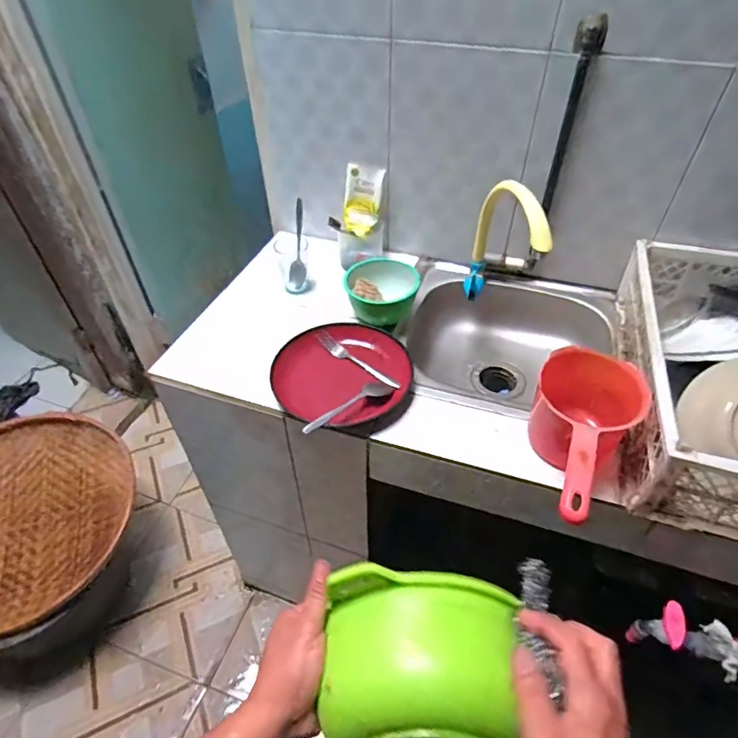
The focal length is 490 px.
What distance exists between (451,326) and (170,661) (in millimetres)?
1151

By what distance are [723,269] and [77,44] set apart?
153.9cm

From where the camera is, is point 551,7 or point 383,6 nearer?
point 551,7

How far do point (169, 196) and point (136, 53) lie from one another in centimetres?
41.0

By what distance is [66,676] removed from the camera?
49.79 inches

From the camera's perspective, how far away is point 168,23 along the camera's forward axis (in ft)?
4.859

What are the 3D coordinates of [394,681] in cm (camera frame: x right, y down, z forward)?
(1.9, 23.6, 36.8)

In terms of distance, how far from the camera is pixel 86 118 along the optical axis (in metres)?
1.295

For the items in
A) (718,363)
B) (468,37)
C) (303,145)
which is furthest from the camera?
(303,145)

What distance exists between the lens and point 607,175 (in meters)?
0.824

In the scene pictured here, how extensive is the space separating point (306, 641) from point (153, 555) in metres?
1.262

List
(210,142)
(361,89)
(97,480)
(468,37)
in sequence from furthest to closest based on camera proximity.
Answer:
(210,142), (97,480), (361,89), (468,37)

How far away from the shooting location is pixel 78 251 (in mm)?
1422

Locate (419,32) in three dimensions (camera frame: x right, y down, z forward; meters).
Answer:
(0.080, -0.529, 0.766)

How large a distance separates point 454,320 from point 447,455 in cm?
44.6

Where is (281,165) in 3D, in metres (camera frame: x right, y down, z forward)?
(-0.179, -0.417, 0.997)

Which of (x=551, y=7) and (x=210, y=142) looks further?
(x=210, y=142)

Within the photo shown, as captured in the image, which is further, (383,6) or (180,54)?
(180,54)

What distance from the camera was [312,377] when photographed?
80.4cm

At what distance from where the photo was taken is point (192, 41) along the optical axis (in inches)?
62.03

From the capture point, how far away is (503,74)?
773mm

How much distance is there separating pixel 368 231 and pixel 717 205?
0.609 meters

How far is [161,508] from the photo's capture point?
60.93 inches
